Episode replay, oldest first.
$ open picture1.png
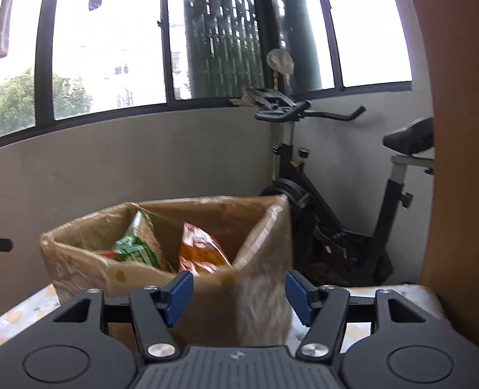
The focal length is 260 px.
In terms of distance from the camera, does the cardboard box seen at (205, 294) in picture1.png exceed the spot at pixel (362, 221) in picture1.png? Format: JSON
{"estimate": false}

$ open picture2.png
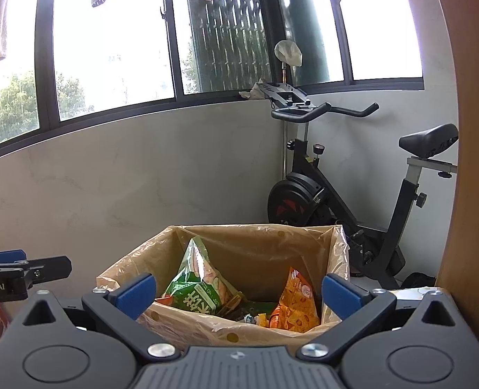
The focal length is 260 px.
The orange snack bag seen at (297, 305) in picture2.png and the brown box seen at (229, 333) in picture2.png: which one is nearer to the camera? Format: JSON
{"estimate": "brown box"}

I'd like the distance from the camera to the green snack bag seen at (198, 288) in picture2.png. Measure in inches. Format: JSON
{"estimate_in": 13.4}

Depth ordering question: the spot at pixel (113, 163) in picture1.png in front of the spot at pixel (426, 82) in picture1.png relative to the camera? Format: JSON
{"estimate": false}

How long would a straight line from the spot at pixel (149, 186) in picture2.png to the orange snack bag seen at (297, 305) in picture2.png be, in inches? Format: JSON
{"estimate_in": 44.0}

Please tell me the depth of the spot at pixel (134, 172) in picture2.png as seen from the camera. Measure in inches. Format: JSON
{"estimate_in": 47.9}

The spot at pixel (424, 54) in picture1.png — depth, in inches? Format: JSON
{"estimate_in": 29.9}

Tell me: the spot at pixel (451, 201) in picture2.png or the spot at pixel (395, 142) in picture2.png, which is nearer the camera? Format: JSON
{"estimate": "spot at pixel (451, 201) in picture2.png"}

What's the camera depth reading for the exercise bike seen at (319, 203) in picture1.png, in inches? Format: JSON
{"estimate_in": 44.3}

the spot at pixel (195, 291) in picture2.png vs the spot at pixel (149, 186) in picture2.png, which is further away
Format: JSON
{"estimate": "spot at pixel (149, 186) in picture2.png"}

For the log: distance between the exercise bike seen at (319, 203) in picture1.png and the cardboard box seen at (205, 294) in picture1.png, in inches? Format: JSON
{"estimate_in": 40.8}

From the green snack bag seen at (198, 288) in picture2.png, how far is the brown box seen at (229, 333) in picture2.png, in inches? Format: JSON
{"estimate_in": 5.4}

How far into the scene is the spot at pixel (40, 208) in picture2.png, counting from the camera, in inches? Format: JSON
{"estimate_in": 38.7}

